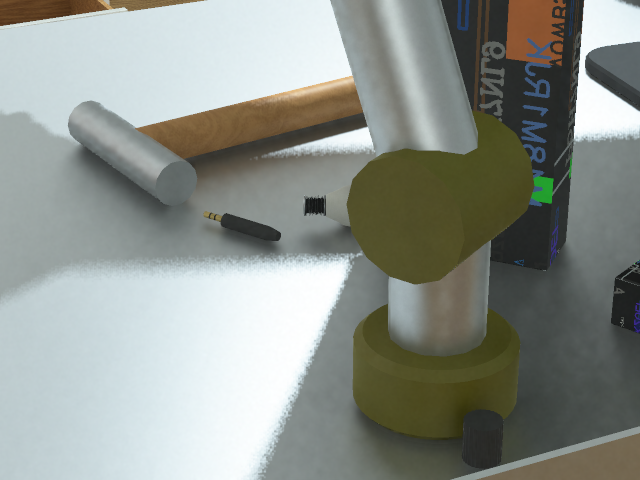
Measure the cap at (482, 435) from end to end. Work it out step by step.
Real size ≈ 2.5 cm
Edges: (481, 468), (484, 409)
Size in the image = √((484 - 481)² + (468 - 409)²) = 59 px
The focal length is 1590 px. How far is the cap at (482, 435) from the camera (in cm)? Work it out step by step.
Depth = focal length · real size / size in the image = 1590 · 2.5 / 59 = 67.4 cm
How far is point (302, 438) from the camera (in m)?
0.685
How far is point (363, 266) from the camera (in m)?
0.828
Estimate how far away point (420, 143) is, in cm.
64.0
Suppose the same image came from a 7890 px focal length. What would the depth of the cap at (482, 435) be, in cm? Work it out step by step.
Depth = focal length · real size / size in the image = 7890 · 2.5 / 59 = 334.3 cm
